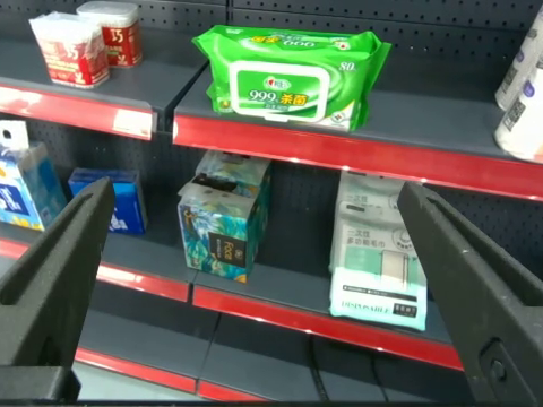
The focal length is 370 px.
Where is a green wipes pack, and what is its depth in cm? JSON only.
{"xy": [293, 75], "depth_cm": 41.6}
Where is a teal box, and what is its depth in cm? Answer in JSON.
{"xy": [14, 173], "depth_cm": 73.4}
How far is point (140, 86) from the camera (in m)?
0.54
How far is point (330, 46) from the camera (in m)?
0.41
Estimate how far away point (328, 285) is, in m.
0.76
